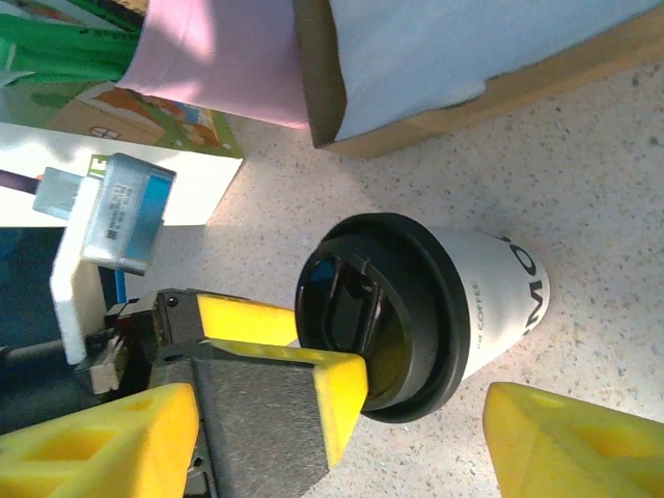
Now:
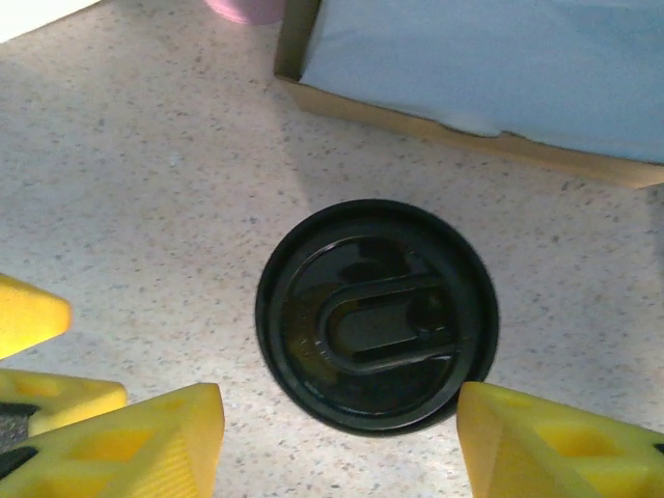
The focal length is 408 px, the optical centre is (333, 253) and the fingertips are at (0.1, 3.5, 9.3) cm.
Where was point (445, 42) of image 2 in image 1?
[430, 41]
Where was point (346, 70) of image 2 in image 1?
[366, 112]
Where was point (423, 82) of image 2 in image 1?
[421, 84]
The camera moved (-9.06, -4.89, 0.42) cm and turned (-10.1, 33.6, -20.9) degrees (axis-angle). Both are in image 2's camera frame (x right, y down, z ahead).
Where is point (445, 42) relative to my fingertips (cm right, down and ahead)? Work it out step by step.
Same point in image 1: (430, 41)
Lens distortion: small
Corrected for the turn = (430, 41) rotated by (10.1, -33.6, 20.9) degrees = (278, -45)
Disparity in x = 278 − 445 = -167 px
Pixels from centre = 278 − 333 = -55 px
Depth = (focal length × move right − pixels from centre × move ahead) / disparity = (408 × (-9.06) − (-55) × 0.42) / (-167) = (-3696.48 − (-23.1)) / (-167) = -3673.38 / (-167) = 22.0 cm
Right of the camera = (x − centre x) × depth / focal length = (445 − 333) × 22.0 / 408 = 6.0 cm
Down from the camera = (y − centre y) × depth / focal length = (42 − 253) × 22.0 / 408 = -11.4 cm
Offset = (right, down, depth) − fingertips = (6.0, -11.4, 22.0) − (0.1, 3.5, 9.3) = (5.9, -14.9, 12.7) cm
Between the fingers? no
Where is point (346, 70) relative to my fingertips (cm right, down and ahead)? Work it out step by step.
Same point in image 1: (366, 112)
Lens distortion: small
Corrected for the turn = (366, 112) rotated by (10.1, -33.6, 20.9) degrees = (182, -17)
Disparity in x = 182 − 346 = -164 px
Pixels from centre = 182 − 333 = -151 px
Depth = (focal length × move right − pixels from centre × move ahead) / disparity = (408 × (-9.06) − (-151) × 0.42) / (-164) = (-3696.48 − (-63.42)) / (-164) = -3633.06 / (-164) = 22.2 cm
Right of the camera = (x − centre x) × depth / focal length = (346 − 333) × 22.2 / 408 = 0.7 cm
Down from the camera = (y − centre y) × depth / focal length = (70 − 253) × 22.2 / 408 = -10.0 cm
Offset = (right, down, depth) − fingertips = (0.7, -10.0, 22.2) − (0.1, 3.5, 9.3) = (0.6, -13.5, 12.9) cm
Between the fingers? no
